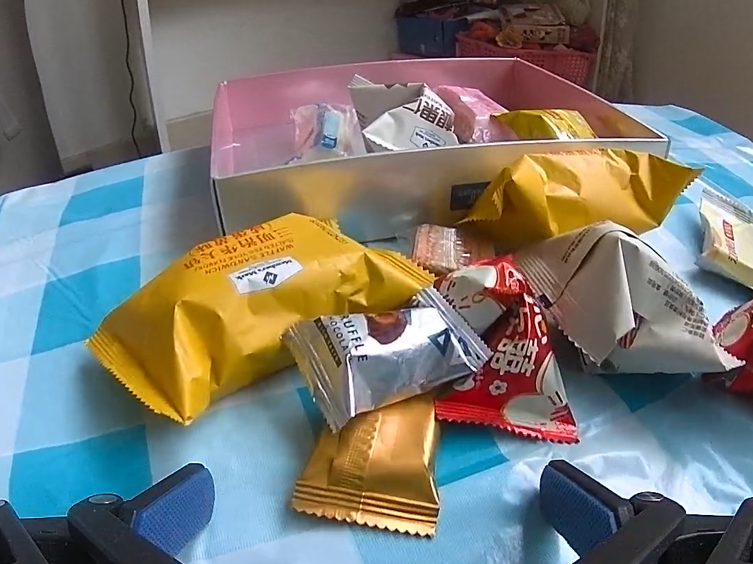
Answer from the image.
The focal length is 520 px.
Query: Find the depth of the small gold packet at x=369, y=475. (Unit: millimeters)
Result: I'd estimate 145 millimeters.
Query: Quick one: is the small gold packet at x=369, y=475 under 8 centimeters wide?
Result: yes
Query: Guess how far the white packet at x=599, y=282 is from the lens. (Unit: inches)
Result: Depth: 6.2 inches.
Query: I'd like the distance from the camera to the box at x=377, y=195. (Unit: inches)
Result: It's 9.1 inches away.
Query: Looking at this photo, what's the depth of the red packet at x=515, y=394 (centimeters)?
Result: About 16.2 centimeters.
